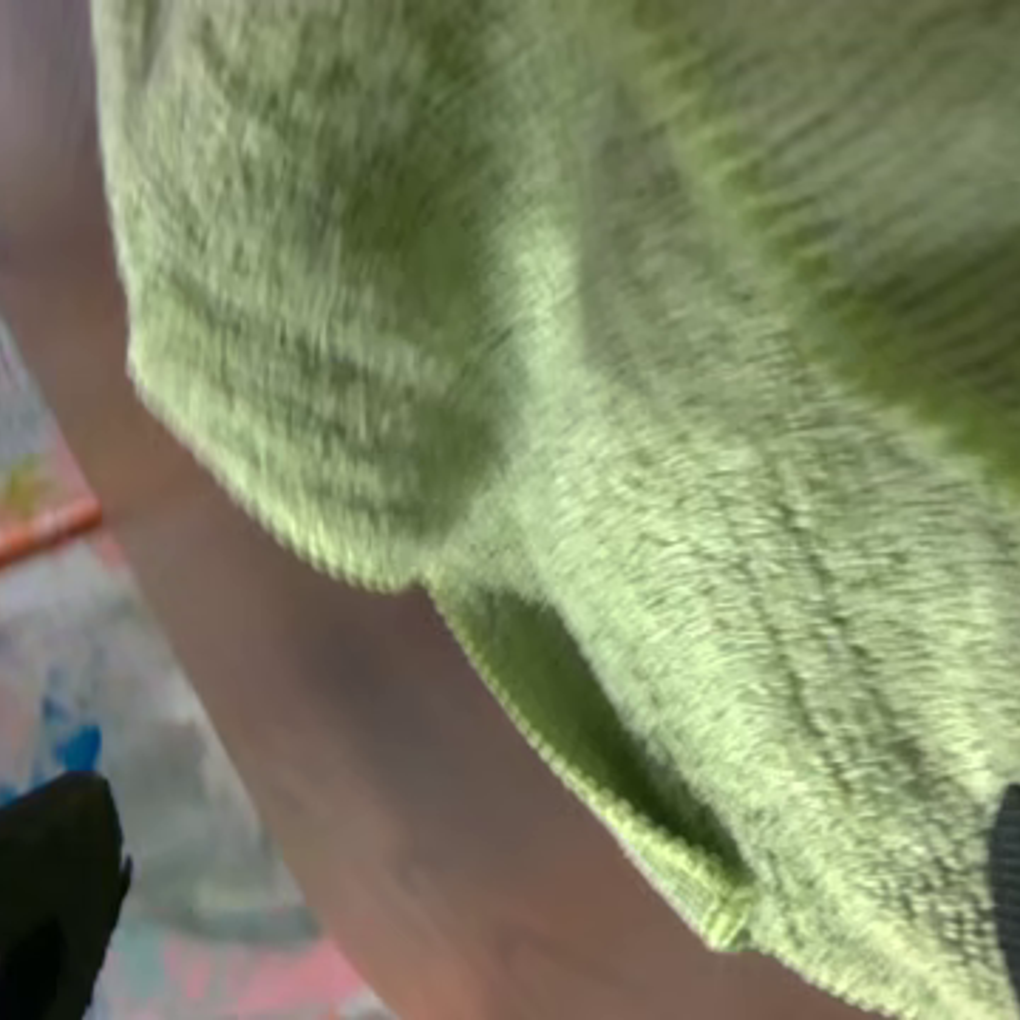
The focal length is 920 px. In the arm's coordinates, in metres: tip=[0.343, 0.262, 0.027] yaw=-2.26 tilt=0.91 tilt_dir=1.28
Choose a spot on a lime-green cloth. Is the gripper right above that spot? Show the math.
Lime-green cloth: pixel (848, 349)
Going straight down, the gripper lands at: (781, 658)
Offset right in the image ≈ -0.002 m
Offset up in the image ≈ 0.043 m
Image right, in the arm's axes = (cos(yaw), sin(yaw)) = (cos(-2.26), sin(-2.26)) = (-0.636, -0.772)
Image up, in the arm's axes = (-sin(yaw), cos(yaw)) = (0.772, -0.636)
Move = offset right × image right + offset up × image up = -0.002 × (-0.636, -0.772) + 0.043 × (0.772, -0.636) = (0.034, -0.026) m
Target = tip + move = (0.343, 0.262) + (0.034, -0.026) = (0.377, 0.236) m
Length of the move = √(0.034² + (-0.026)²) = 0.043 m
Lined up (within 0.02 m)? 0.043 ≥ 0.02, so no
